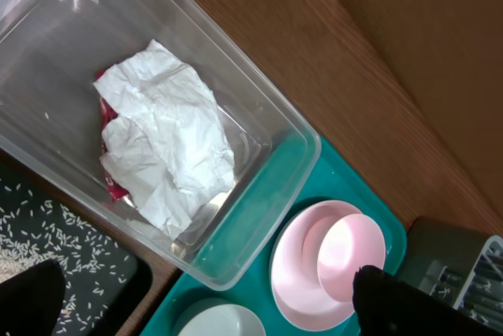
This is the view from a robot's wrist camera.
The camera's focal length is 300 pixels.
- Width of the white napkin greater than 280 millimeters?
A. Yes
B. No
- B
- What's the camera depth reading for the pale pink plate seen at x=312, y=312?
A. 443 millimeters
B. 717 millimeters
- A
- How far back from the lens is the white napkin?
A. 306 millimeters
B. 174 millimeters
- A
